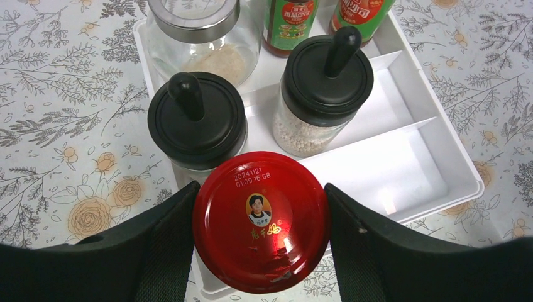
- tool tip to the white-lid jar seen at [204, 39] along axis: 12 centimeters
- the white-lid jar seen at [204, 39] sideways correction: left: 5 centimeters
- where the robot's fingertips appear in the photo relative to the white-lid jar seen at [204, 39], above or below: below
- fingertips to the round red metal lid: 3 centimeters
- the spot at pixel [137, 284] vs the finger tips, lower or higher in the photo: lower
